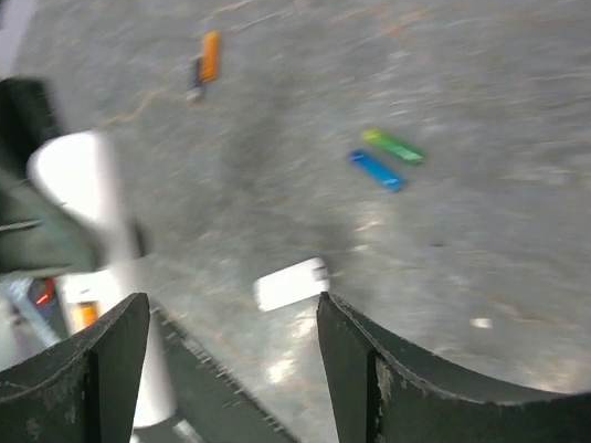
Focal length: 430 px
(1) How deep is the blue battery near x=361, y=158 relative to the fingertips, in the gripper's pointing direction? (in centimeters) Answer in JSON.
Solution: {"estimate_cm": 16.8}
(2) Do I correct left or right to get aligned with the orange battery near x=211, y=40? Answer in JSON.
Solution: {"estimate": "left"}
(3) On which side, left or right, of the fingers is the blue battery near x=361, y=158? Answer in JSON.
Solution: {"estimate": "right"}
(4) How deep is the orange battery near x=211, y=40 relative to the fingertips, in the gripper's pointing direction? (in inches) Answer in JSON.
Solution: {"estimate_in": 12.6}
